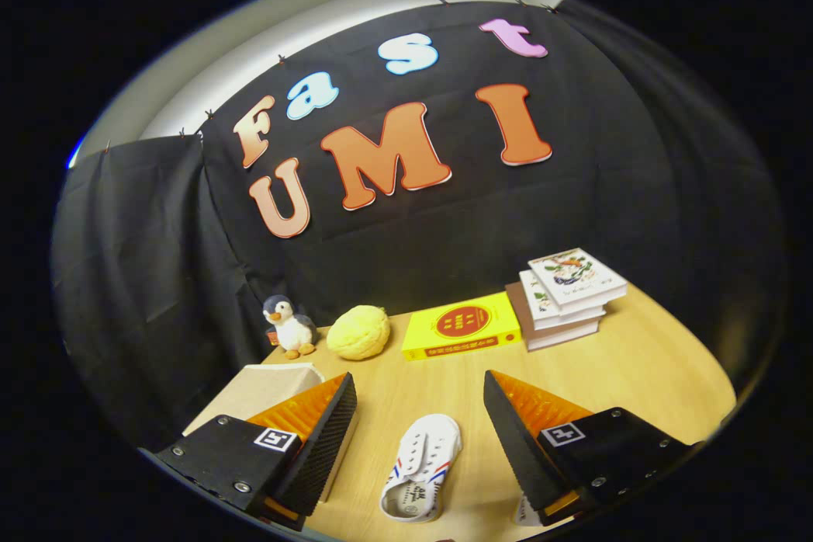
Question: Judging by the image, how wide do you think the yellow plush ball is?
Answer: 16.0 cm

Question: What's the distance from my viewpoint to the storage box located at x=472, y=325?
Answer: 57.9 cm

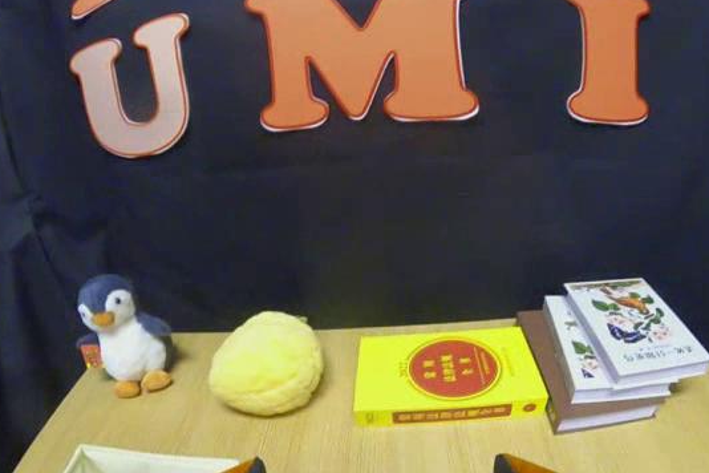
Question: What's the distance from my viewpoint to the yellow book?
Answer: 62.3 cm

